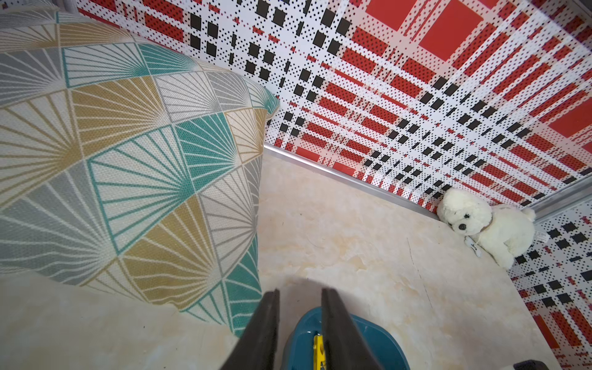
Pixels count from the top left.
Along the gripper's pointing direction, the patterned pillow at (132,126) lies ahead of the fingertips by 0.128 metres.
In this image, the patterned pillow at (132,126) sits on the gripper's left.
